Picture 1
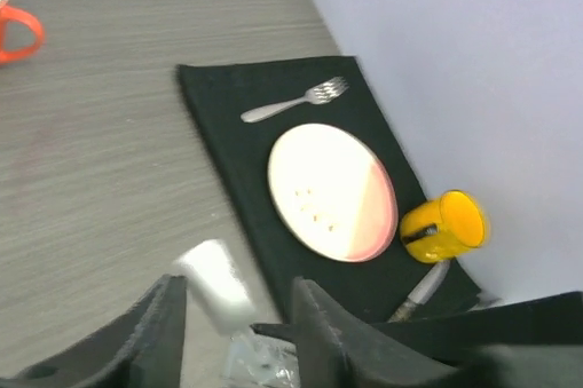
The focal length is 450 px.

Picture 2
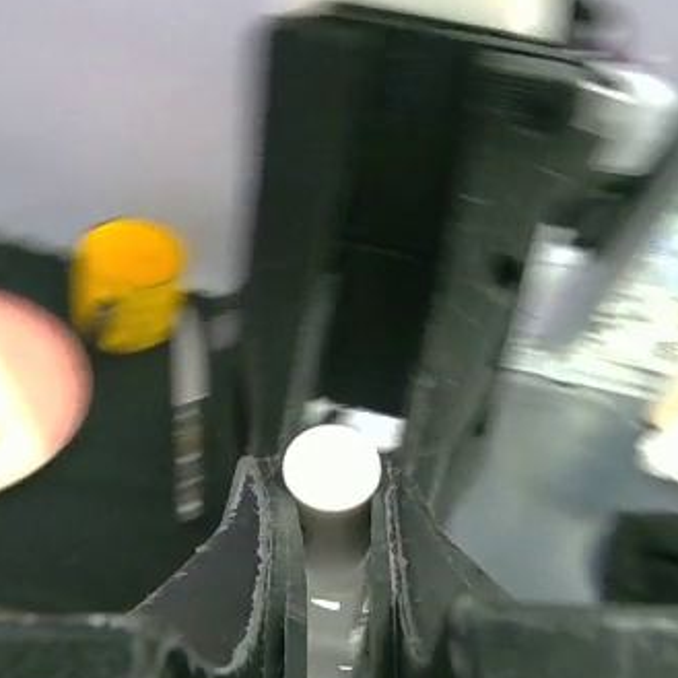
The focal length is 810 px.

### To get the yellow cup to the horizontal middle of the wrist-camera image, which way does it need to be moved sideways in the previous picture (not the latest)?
left

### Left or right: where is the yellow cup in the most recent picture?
left

